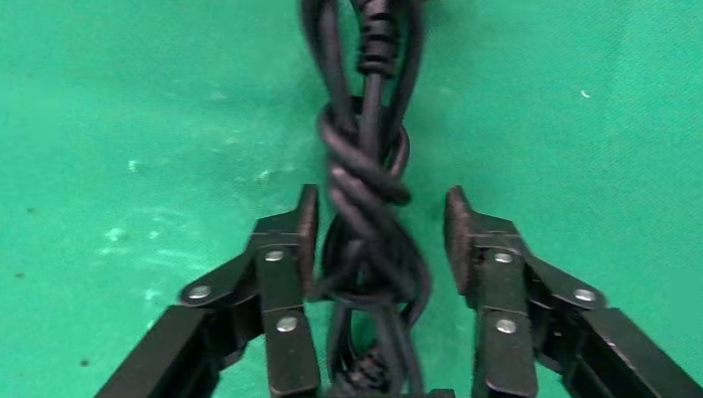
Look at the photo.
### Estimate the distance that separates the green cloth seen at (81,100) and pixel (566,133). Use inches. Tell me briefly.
Roughly 7.7 inches.

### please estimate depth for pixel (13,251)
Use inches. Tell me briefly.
7.4 inches, roughly.

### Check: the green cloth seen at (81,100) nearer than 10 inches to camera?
Yes

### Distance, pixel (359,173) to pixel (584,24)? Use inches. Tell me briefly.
Somewhere around 4.3 inches.

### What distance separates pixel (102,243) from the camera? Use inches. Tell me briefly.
It's roughly 7.3 inches from the lens.

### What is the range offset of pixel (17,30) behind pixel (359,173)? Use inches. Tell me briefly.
1.2 inches more distance.

